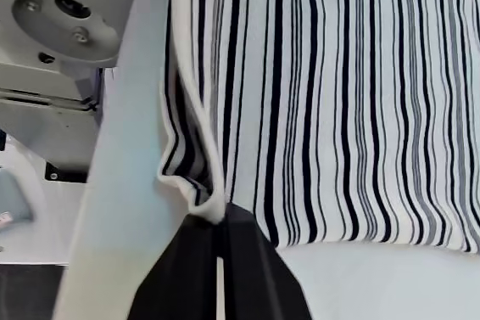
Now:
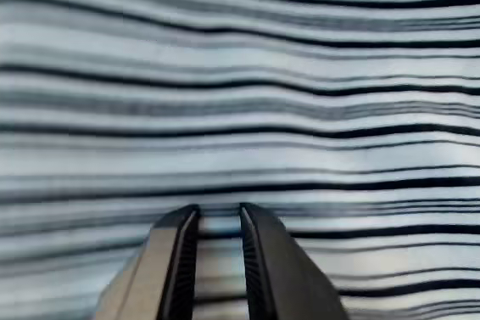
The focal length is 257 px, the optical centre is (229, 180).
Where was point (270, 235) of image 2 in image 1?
on the gripper
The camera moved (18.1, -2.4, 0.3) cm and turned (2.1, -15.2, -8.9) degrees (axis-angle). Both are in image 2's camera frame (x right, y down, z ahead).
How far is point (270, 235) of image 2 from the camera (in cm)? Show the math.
Same point in image 1: it moves with the camera, so can't triangulate
Depth by eye ~ 7.6 cm
